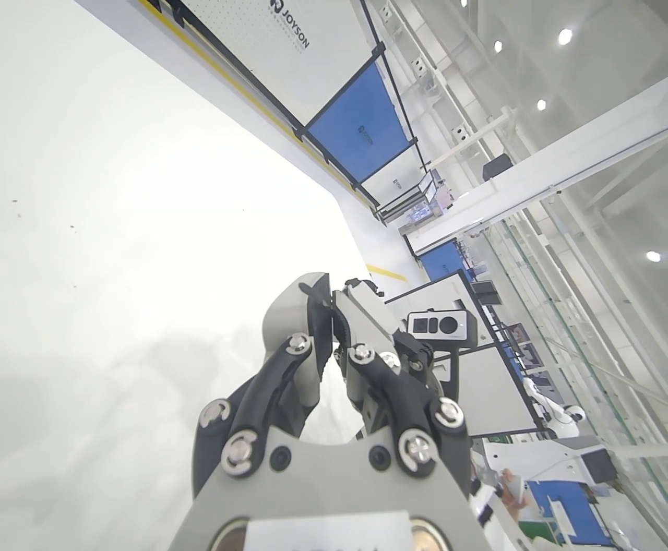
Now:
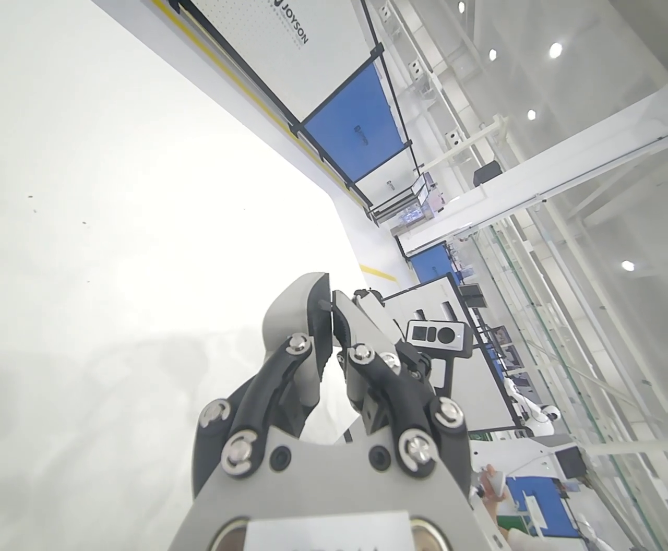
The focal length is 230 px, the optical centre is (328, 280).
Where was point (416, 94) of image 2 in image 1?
[420, 92]
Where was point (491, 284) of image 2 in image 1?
[505, 280]
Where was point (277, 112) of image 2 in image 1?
[281, 118]
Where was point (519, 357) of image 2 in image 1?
[538, 356]
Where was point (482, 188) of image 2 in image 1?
[492, 182]
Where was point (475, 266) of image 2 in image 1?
[488, 262]
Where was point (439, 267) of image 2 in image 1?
[449, 264]
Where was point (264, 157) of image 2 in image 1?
[268, 160]
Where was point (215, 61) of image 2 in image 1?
[219, 72]
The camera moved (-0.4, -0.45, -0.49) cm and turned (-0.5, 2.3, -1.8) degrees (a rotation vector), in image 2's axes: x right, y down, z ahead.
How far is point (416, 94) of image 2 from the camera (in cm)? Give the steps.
Same point in image 1: (420, 92)
Lens distortion: small
Corrected for the turn = (420, 92) rotated by (0.5, -2.3, 1.8) degrees = (416, 94)
Disparity in x = 416 - 416 = 0 px, too small to triangulate
Depth by eye: about 380.5 cm
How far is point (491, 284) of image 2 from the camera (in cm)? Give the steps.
Same point in image 1: (505, 280)
Lens distortion: small
Corrected for the turn = (505, 280) rotated by (0.5, -2.3, 1.8) degrees = (491, 283)
Disparity in y = 283 - 284 = -1 px, too small to triangulate
Depth by eye: about 398.3 cm
